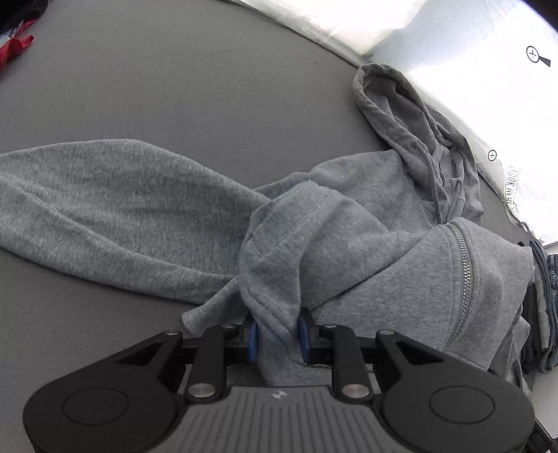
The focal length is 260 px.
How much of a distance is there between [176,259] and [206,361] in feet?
0.297

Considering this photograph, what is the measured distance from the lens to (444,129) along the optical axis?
1.068 feet

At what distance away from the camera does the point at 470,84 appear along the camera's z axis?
278 mm

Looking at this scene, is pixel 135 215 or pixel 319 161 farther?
pixel 319 161

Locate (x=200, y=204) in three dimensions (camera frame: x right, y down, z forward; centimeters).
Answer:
(-5.0, -3.2, 16.1)

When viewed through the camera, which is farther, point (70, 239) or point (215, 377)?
point (70, 239)

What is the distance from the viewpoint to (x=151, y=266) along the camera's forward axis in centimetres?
13.6

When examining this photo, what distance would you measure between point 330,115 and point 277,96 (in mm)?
62

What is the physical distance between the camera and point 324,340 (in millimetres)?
101

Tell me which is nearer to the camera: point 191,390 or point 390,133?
point 191,390

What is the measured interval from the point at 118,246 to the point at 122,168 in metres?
0.059

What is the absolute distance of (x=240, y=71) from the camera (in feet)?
0.714

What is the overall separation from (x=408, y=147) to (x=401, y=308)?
210 mm

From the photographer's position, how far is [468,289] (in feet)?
0.433

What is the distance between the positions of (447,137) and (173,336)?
0.460 meters

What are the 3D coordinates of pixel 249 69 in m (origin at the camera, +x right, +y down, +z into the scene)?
(-0.031, -0.194, 0.223)

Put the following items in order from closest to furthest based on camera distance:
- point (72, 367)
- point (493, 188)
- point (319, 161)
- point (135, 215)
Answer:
point (72, 367)
point (135, 215)
point (319, 161)
point (493, 188)

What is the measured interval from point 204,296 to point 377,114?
0.270 metres

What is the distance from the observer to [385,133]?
266 millimetres

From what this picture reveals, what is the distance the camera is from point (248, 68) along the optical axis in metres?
0.224

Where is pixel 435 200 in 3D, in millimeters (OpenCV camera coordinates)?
(170, -58, 243)

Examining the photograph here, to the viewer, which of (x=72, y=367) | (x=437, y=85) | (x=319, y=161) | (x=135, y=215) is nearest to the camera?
(x=72, y=367)

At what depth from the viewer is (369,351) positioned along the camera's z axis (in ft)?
0.301
